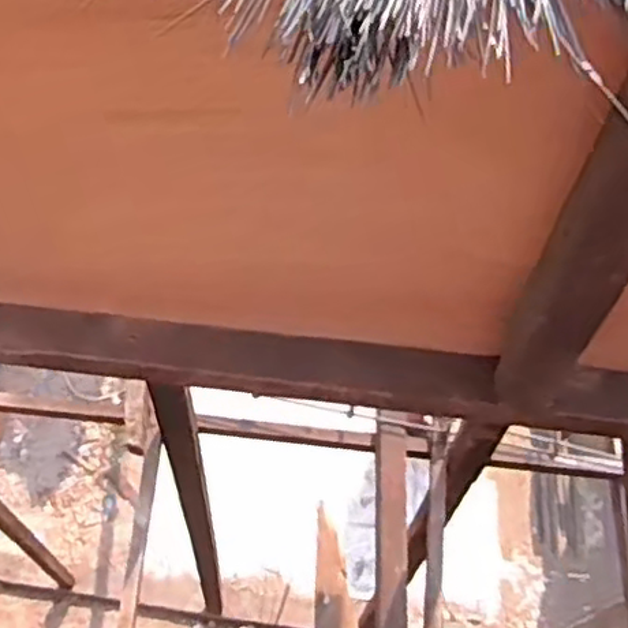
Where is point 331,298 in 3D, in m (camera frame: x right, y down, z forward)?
(0.010, -0.009, 0.527)

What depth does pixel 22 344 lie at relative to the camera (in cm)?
57.2

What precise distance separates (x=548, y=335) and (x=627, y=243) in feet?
0.276

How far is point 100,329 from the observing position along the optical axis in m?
0.572

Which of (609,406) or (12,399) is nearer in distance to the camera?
(609,406)

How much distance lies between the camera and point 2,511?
2.291 m

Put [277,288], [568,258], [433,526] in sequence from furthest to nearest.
[433,526]
[277,288]
[568,258]

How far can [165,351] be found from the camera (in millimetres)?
573

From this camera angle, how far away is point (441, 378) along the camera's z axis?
1.869 ft

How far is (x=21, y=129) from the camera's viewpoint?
0.445 m

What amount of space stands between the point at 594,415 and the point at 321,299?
199mm

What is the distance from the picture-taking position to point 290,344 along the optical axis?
1.904ft

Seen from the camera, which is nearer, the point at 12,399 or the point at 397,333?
the point at 397,333

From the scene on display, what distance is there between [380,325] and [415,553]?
125.7 cm

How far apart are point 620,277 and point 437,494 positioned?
1308 mm

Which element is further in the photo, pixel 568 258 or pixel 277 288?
pixel 277 288

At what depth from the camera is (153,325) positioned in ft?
1.882

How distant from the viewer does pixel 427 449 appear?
1.701m

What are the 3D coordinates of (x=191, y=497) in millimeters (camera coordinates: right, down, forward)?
(-306, 461, 1985)

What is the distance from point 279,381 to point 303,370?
1.9 centimetres

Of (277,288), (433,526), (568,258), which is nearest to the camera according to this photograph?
(568,258)

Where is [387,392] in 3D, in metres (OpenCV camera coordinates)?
(0.050, 0.056, 0.580)

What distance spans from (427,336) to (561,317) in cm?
10.1
